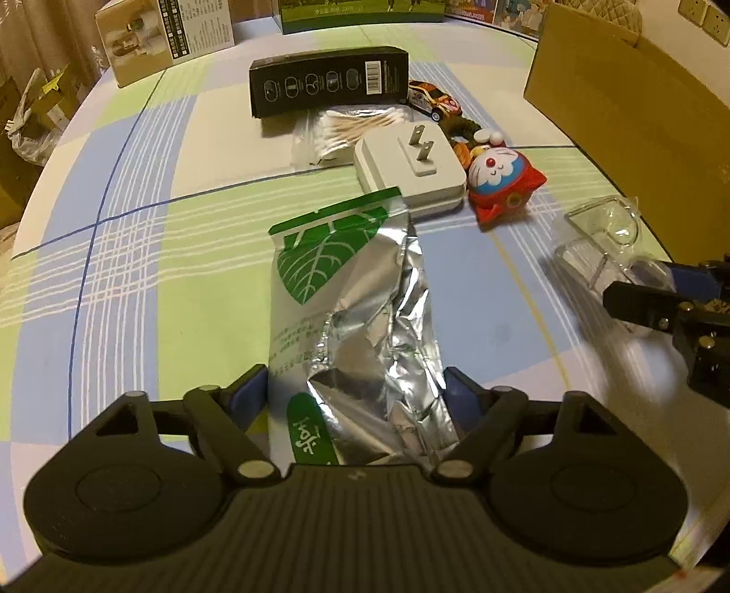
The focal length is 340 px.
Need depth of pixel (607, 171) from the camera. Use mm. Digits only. 247
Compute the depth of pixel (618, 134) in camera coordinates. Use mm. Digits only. 215
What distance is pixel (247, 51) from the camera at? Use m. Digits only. 0.357
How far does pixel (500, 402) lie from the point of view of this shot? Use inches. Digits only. 3.6
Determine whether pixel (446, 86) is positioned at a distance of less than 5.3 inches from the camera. No
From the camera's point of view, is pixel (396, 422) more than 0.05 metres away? Yes
